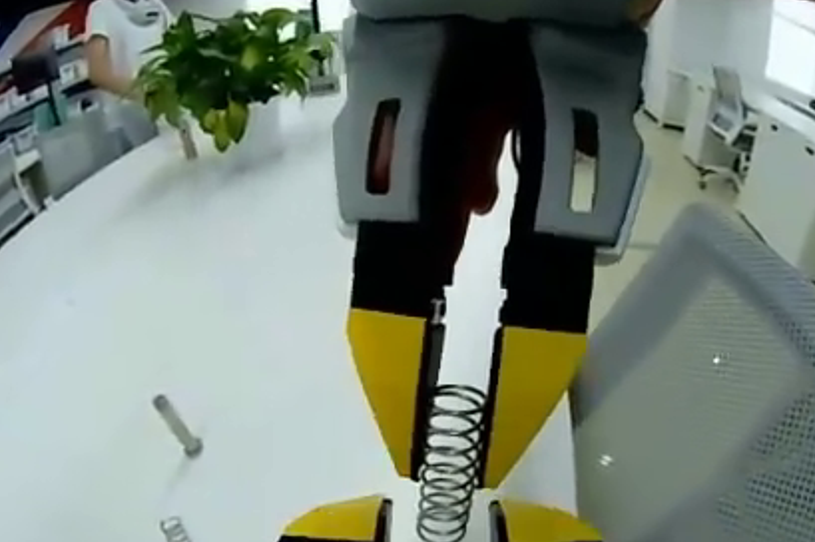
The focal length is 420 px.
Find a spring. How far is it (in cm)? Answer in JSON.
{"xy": [455, 417], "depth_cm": 11.1}
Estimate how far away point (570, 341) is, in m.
0.10
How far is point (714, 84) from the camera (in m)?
2.29
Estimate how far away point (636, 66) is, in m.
0.09
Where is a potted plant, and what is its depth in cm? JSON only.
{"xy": [216, 68], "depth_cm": 53.7}
